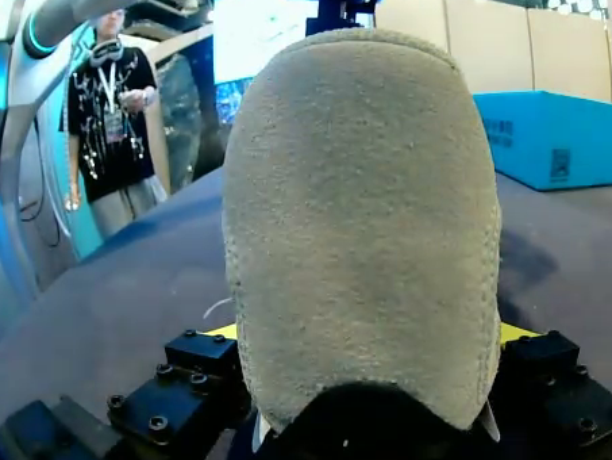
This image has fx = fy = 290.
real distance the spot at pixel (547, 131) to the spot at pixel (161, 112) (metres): 2.8
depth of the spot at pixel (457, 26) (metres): 1.6
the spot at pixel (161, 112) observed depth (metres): 2.2
